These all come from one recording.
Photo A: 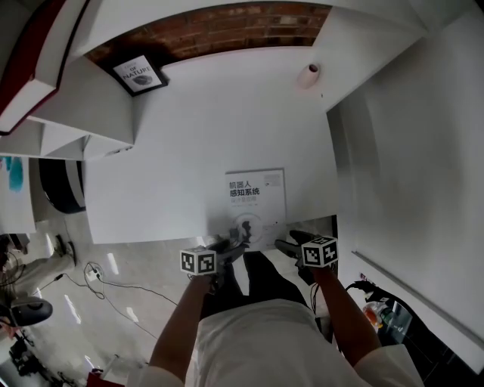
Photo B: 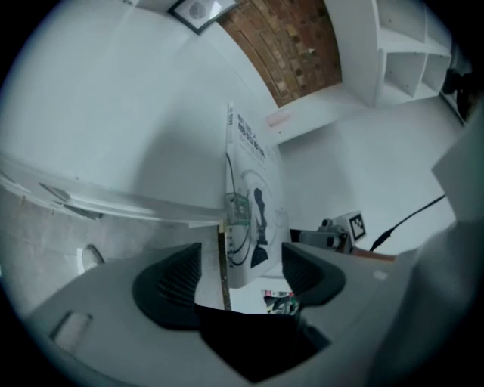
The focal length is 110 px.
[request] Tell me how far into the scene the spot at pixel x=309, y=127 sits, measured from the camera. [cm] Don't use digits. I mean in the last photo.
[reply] forty-six centimetres
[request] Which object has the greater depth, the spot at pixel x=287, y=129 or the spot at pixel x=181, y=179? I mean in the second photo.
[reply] the spot at pixel x=287, y=129
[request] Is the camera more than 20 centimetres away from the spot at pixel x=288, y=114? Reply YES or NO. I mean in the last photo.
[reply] YES
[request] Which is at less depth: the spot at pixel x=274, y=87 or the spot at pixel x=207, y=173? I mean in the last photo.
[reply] the spot at pixel x=207, y=173
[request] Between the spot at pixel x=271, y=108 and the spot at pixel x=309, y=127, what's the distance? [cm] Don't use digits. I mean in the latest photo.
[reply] twenty-four centimetres
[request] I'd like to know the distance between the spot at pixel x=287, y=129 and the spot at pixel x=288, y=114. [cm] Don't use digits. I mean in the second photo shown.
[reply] eight centimetres
